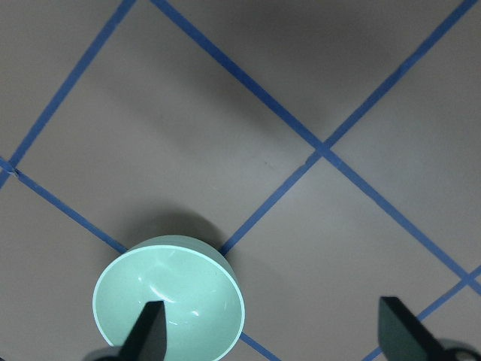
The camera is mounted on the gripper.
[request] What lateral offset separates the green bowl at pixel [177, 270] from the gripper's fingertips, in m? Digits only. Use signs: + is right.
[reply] -0.085
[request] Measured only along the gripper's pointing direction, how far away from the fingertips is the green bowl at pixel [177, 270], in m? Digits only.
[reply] 0.217
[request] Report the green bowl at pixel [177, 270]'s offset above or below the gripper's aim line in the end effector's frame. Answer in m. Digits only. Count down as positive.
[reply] 0.065
